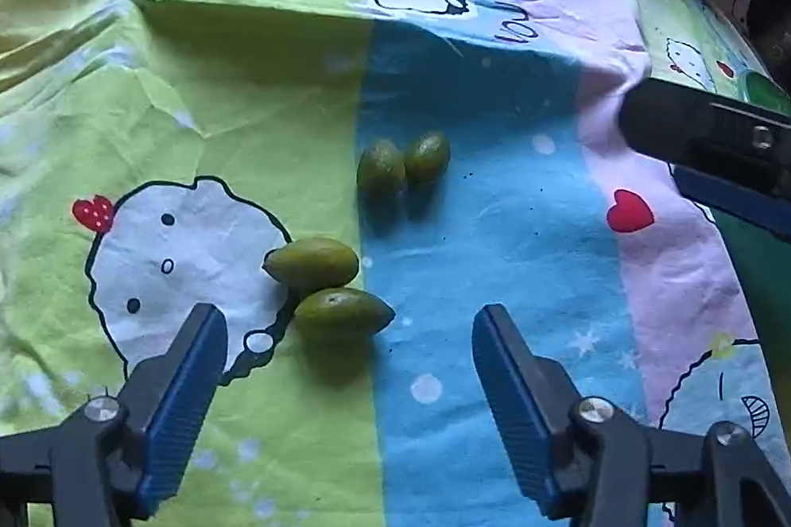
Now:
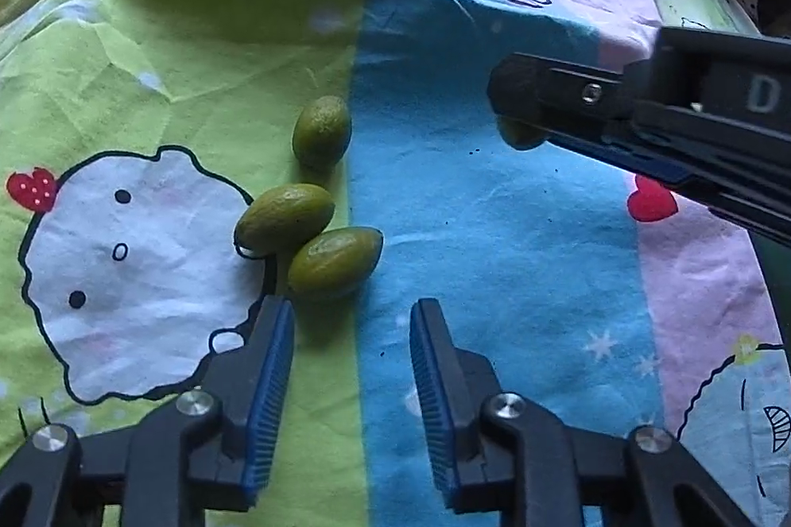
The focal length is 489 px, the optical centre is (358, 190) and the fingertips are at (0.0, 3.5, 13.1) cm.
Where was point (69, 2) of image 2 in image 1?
[112, 50]
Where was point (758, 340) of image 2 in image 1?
[733, 336]
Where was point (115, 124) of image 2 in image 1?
[159, 157]
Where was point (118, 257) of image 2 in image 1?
[166, 270]
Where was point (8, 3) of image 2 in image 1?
[50, 46]
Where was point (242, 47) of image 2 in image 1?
[263, 87]
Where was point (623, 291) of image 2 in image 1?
[605, 294]
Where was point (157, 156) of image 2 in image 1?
[194, 184]
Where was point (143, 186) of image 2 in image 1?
[184, 210]
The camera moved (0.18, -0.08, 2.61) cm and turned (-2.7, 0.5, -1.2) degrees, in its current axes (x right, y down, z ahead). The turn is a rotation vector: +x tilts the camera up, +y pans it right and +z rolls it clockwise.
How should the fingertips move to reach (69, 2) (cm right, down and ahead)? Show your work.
Match in image 1: (112, 50)
Lens distortion: too large to triangulate
Depth ≈ 12.6 cm
Right of the camera ≈ -9.1 cm
Down from the camera ≈ -5.9 cm
Offset = (right, down, depth) − fingertips = (-9.1, -5.9, 12.6) − (0.0, 3.5, 13.1) = (-9.1, -9.4, -0.5) cm
Between the fingers? no
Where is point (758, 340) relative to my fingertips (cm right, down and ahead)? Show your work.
Match in image 1: (733, 336)
Lens distortion: too large to triangulate
Depth ≈ 15.0 cm
Right of the camera ≈ 17.2 cm
Down from the camera ≈ 6.5 cm
Offset = (right, down, depth) − fingertips = (17.2, 6.5, 15.0) − (0.0, 3.5, 13.1) = (17.2, 3.0, 1.9) cm
Between the fingers? no
